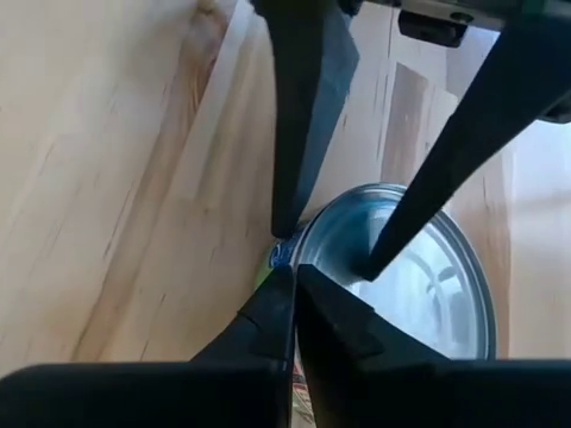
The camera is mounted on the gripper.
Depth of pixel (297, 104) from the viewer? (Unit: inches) It's roughly 4.5 in from the lens.
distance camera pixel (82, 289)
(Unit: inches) Its depth is about 4.6 in.
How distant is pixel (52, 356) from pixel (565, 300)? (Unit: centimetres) Roughly 25.0 cm in a straight line.
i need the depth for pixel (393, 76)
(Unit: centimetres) Depth: 20.5 cm.
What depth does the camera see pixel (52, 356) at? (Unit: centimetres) The depth is 11.0 cm.
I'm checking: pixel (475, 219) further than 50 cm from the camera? no
